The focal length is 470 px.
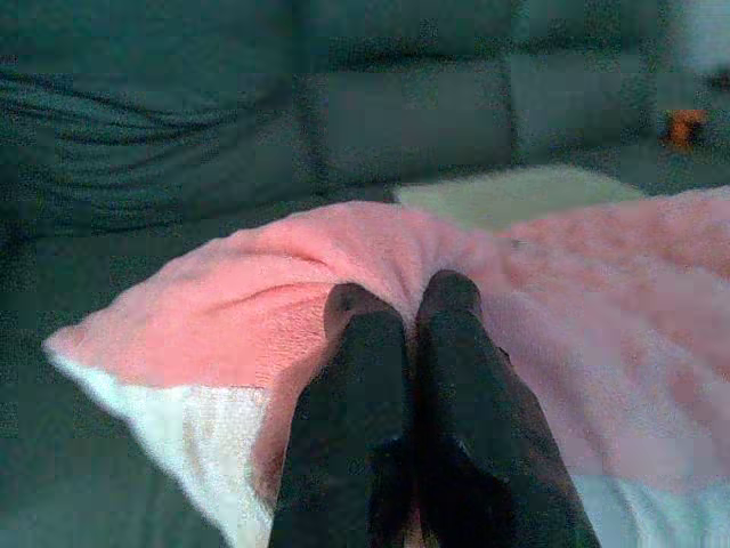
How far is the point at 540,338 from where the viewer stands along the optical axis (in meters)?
0.115

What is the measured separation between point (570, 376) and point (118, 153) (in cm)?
72.1

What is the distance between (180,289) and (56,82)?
2.146ft

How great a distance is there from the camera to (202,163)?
739 mm

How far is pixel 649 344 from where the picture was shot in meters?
0.121

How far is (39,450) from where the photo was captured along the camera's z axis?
1.280 feet

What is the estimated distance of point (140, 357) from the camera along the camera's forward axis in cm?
14.4

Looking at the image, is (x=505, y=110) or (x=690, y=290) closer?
(x=690, y=290)

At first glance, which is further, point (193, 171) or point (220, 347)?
point (193, 171)

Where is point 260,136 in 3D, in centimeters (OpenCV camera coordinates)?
(-18.7, -24.7, 80.2)

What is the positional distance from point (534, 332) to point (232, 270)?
0.278 feet

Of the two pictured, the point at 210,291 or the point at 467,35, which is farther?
the point at 467,35

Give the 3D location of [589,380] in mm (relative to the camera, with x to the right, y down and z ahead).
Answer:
(51, 24, 106)

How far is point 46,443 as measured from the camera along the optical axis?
1.295 ft

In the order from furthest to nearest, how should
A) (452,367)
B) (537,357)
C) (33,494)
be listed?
(33,494)
(537,357)
(452,367)

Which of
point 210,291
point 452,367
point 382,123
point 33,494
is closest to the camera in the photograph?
point 452,367

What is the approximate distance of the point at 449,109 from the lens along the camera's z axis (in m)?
0.959

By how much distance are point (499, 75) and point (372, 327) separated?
108.1cm

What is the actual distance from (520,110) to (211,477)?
110.1cm

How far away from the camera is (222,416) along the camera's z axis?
11.6cm

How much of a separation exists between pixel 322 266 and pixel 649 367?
8.6 centimetres

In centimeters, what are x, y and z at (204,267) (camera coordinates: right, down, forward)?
(-5.1, -0.3, 14.4)

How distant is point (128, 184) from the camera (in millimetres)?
678
